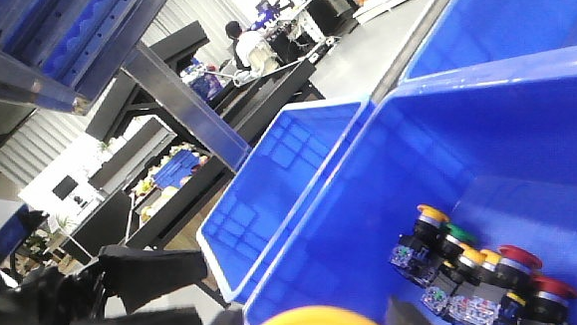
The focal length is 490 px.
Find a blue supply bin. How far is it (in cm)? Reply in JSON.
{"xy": [242, 234], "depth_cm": 102.1}
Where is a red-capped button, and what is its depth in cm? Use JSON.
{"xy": [514, 253], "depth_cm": 42.0}
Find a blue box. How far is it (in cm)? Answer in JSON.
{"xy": [512, 145], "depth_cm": 48.3}
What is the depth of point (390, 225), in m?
0.59
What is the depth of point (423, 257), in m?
0.54
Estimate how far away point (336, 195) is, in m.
0.56
